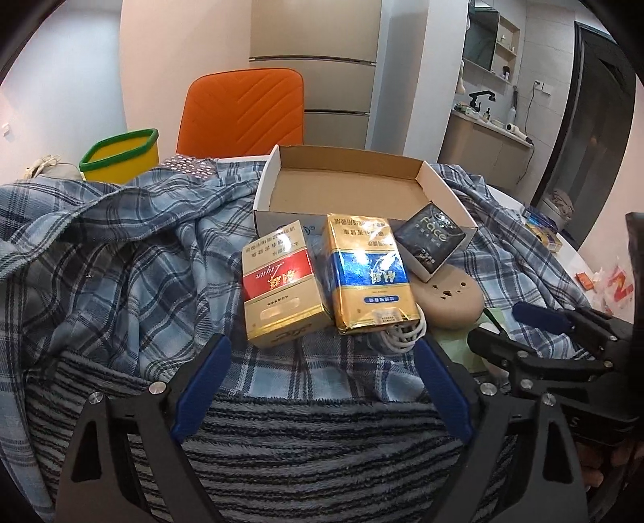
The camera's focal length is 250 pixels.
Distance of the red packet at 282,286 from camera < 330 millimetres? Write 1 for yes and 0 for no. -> 1
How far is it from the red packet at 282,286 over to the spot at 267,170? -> 173 millimetres.
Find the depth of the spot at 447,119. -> 1003 millimetres.
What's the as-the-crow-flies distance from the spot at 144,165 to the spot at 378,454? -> 412 millimetres.
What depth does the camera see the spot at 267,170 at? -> 274 millimetres.
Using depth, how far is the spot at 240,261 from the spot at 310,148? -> 226 millimetres.
